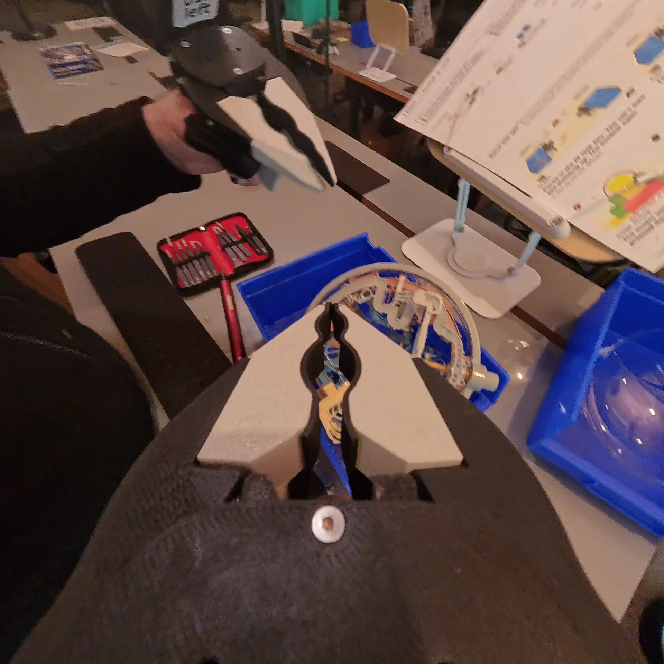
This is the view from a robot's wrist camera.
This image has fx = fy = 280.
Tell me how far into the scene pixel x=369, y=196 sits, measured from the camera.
approximately 64.7 cm

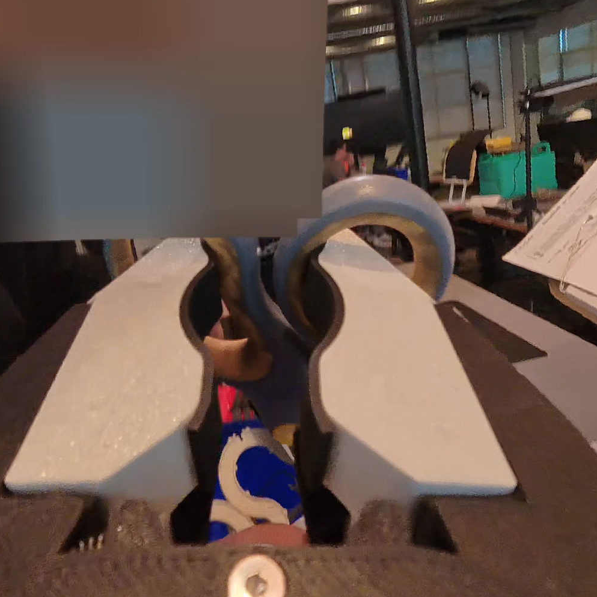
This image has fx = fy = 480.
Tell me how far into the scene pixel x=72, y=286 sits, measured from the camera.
approximately 41.5 cm

